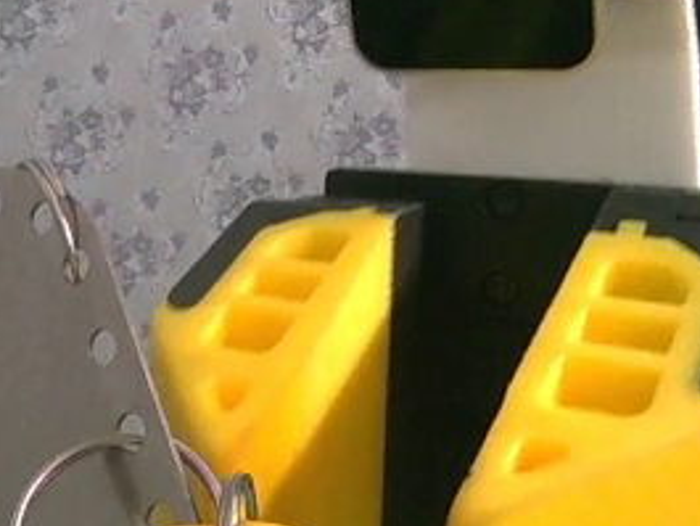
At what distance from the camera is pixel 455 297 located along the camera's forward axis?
184 millimetres

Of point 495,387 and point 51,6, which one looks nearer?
point 495,387

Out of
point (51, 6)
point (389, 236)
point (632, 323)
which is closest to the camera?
point (632, 323)

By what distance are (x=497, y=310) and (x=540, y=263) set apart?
1.1 cm

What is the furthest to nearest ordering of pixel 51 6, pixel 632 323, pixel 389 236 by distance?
pixel 51 6 → pixel 389 236 → pixel 632 323

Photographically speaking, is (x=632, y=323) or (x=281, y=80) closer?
(x=632, y=323)

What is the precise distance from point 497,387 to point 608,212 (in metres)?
0.039

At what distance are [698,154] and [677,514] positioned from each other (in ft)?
0.266

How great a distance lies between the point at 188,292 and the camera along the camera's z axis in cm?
15.0

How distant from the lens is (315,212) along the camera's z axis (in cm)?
17.1

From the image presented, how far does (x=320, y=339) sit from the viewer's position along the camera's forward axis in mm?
138

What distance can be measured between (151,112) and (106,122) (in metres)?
0.030

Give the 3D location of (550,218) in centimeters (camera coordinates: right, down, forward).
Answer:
(3.2, -0.8, 17.6)

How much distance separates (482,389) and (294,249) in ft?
0.147

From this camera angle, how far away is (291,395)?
0.130 metres

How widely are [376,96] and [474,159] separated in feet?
1.549

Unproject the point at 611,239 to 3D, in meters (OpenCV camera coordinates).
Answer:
(0.037, -0.004, 0.153)

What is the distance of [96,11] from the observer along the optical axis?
0.631m

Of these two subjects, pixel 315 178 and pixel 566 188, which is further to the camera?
pixel 315 178

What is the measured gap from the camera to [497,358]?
183 mm

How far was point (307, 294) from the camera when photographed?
0.500 feet

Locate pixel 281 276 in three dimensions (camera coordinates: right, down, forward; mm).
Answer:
(-10, 2, 154)

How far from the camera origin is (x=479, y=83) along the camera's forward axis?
183 millimetres
